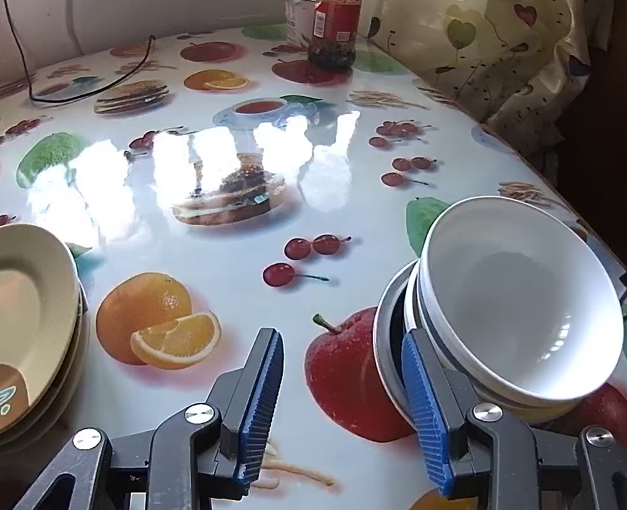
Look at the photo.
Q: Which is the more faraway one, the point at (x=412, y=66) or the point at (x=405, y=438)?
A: The point at (x=412, y=66)
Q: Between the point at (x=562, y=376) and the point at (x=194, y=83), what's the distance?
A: Around 18.2 in
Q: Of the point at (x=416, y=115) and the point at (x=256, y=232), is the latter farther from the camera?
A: No
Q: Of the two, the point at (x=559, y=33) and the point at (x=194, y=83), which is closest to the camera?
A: The point at (x=194, y=83)
